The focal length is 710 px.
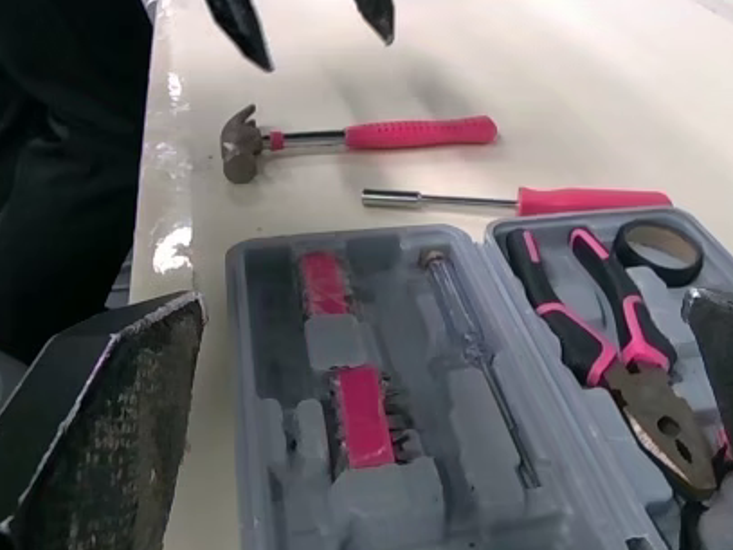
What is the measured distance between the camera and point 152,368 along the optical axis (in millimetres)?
81

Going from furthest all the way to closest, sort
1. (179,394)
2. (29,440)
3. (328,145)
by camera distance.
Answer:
(328,145)
(179,394)
(29,440)

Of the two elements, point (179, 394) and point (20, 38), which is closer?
point (179, 394)

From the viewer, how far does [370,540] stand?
0.777 feet

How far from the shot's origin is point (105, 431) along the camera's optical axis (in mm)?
69

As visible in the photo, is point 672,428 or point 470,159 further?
point 470,159

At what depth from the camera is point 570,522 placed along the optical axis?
0.786 feet

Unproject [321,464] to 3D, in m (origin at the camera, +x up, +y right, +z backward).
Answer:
(-0.065, -0.016, -0.248)

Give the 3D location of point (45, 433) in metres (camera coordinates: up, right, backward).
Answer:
(-0.014, -0.028, -0.062)

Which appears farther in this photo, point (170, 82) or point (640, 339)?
point (170, 82)

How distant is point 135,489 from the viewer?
7.5cm

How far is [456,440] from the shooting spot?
0.260m

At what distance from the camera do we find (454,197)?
0.426 meters

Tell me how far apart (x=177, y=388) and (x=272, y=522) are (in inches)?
6.47

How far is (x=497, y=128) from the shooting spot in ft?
1.573

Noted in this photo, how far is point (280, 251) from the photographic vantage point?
13.24 inches

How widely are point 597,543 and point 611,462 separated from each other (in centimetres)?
3.0

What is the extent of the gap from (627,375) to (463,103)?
1.015 feet

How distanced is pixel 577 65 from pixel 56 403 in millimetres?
614

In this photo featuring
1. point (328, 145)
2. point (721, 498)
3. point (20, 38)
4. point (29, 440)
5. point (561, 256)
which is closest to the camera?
point (29, 440)

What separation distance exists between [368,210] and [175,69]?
243 mm

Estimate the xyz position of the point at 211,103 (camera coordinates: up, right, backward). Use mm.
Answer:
(124, -112, -513)

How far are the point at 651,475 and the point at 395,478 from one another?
8.9 cm
